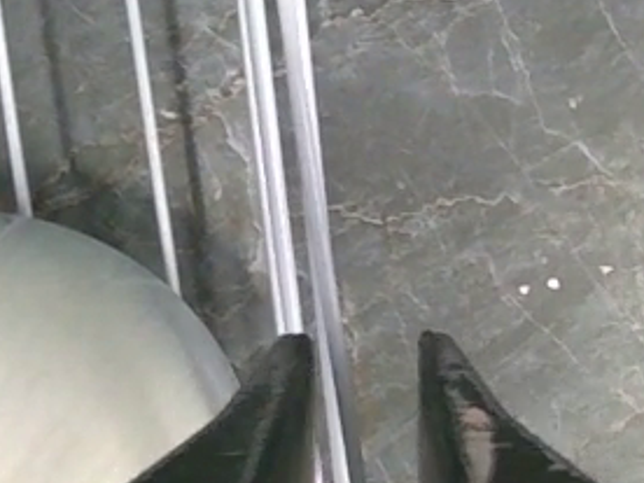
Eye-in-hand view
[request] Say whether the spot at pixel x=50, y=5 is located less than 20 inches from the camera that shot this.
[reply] Yep.
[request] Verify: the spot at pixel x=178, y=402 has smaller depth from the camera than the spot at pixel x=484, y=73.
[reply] Yep.
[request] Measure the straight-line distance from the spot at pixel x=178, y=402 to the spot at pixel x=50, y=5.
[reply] ~4.0 inches.
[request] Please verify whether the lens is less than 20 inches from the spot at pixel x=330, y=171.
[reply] Yep.
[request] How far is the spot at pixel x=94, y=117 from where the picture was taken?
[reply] ~9.5 inches.
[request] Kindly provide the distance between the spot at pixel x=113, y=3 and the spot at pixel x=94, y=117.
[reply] ~1.1 inches.
